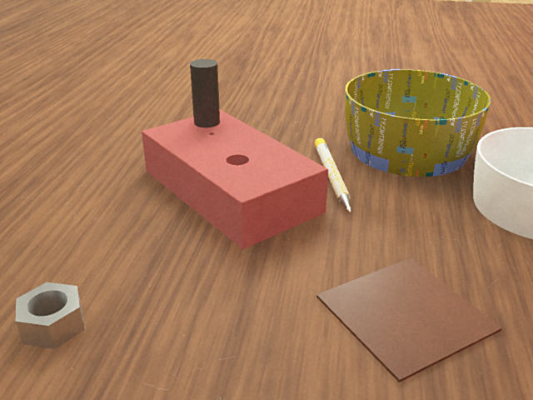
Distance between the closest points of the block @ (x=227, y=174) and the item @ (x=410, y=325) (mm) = 65 mm
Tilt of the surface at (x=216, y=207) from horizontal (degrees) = 90°
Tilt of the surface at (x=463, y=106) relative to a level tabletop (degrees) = 82°
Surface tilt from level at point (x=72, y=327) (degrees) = 90°
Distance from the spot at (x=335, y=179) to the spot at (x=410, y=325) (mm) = 156 mm
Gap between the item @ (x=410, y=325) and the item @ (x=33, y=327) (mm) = 133 mm
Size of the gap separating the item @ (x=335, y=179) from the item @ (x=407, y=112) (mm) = 20 mm
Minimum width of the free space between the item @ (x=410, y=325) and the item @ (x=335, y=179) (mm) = 61 mm
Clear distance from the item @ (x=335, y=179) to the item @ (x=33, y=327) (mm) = 193 mm
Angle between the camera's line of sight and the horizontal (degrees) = 31°
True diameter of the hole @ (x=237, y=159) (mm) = 17 mm
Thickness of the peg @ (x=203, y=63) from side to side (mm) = 22 mm
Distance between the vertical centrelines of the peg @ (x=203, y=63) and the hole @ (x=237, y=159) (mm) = 73 mm
